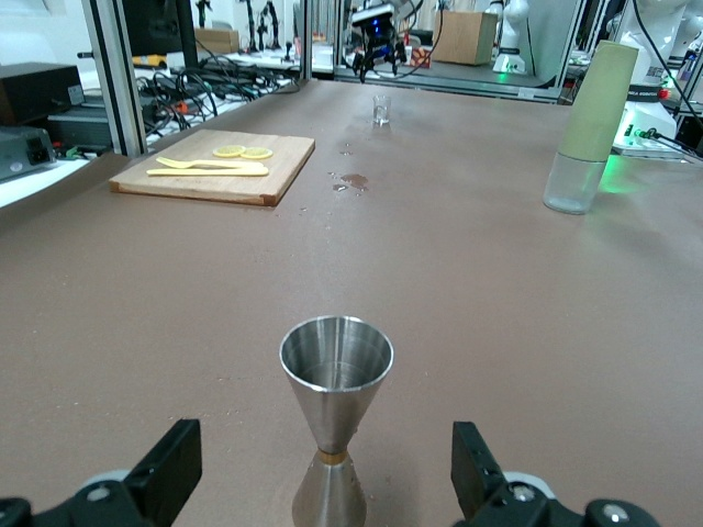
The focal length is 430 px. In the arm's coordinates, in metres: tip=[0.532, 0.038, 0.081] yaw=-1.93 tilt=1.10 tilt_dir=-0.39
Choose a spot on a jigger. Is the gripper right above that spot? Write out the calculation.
Jigger: pixel (335, 357)
Where the gripper would land: (328, 428)
Offset right in the picture ≈ 0.002 m
Offset up in the picture ≈ 0.040 m
Picture right, in the arm's axes = (cos(yaw), sin(yaw)) = (cos(-1.93), sin(-1.93)) = (-0.352, -0.936)
Picture up, in the arm's axes = (-sin(yaw), cos(yaw)) = (0.936, -0.352)
Move = offset right × picture right + offset up × picture up = 0.002 × (-0.352, -0.936) + 0.040 × (0.936, -0.352) = (0.037, -0.016) m
Target = tip + move = (0.532, 0.038) + (0.037, -0.016) = (0.569, 0.022) m
Length of the move = √(0.037² + (-0.016)²) = 0.040 m
Lined up (within 0.02 m)? 0.040 ≥ 0.02, so no
